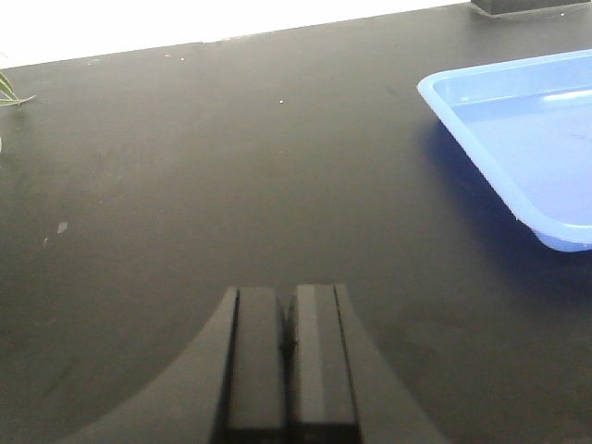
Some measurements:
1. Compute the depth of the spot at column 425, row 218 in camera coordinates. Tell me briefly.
Measured from the camera, the spot at column 425, row 218 is 31.7 cm away.
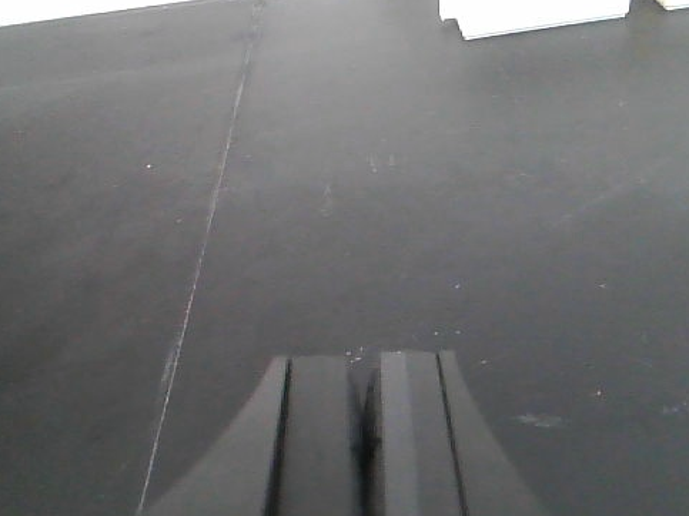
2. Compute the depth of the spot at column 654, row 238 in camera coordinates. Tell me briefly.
Measured from the camera, the spot at column 654, row 238 is 33.5 cm away.
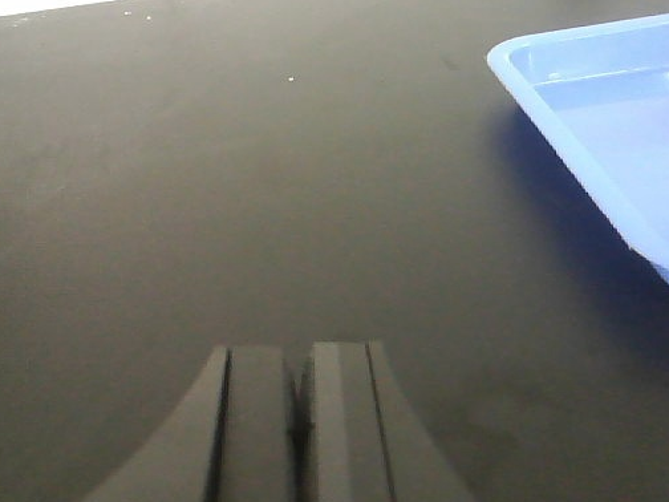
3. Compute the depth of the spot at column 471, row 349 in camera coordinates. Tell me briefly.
Measured from the camera, the spot at column 471, row 349 is 27.4 cm away.
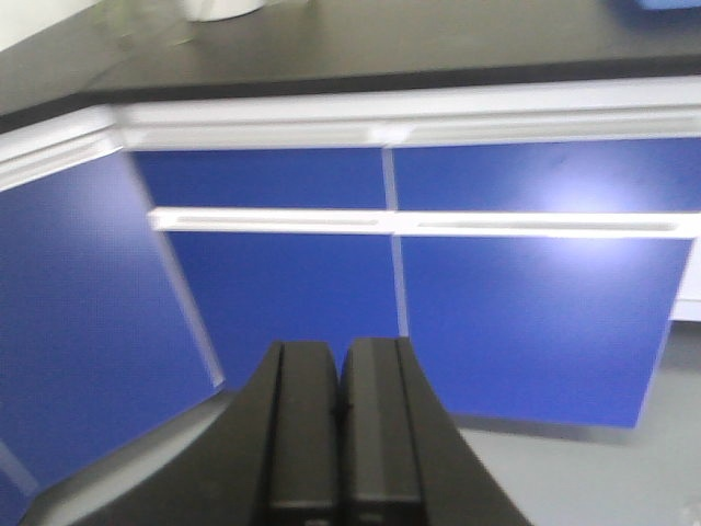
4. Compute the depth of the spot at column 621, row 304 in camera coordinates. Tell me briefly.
Measured from the camera, the spot at column 621, row 304 is 78.0 cm away.
